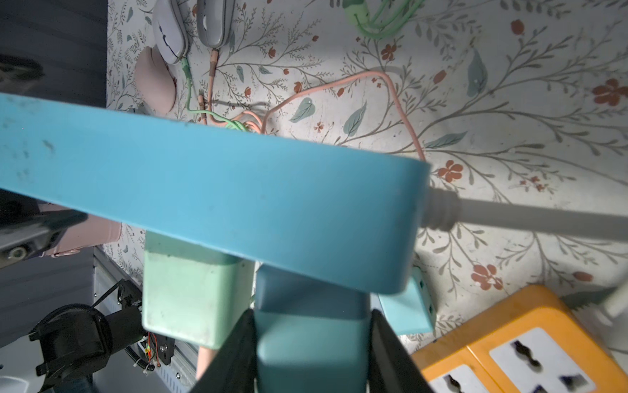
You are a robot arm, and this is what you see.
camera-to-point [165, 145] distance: 7.5 cm
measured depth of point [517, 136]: 16.0 cm
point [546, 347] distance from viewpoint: 13.9 cm
